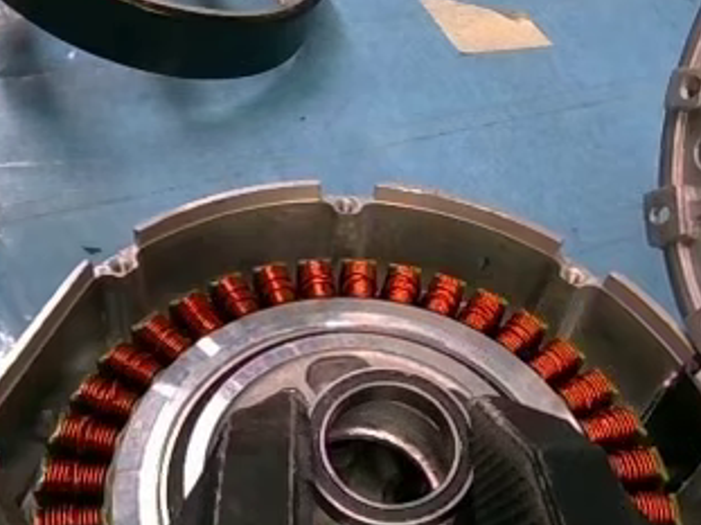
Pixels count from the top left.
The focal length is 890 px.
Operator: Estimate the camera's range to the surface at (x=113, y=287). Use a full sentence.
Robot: The distance from the camera to the surface at (x=113, y=287) is 11.3 centimeters.
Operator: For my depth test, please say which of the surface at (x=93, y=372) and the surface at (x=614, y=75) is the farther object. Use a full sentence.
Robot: In terms of distance to the camera, between the surface at (x=93, y=372) and the surface at (x=614, y=75) the larger belongs to the surface at (x=614, y=75).
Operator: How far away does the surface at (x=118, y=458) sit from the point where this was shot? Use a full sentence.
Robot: The picture puts the surface at (x=118, y=458) at a depth of 9.6 centimeters.
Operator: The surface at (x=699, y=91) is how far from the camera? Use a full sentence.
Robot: The scene depth at the surface at (x=699, y=91) is 12.1 centimeters.
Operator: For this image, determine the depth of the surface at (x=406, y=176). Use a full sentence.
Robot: The z-distance from the camera to the surface at (x=406, y=176) is 18.7 centimeters.
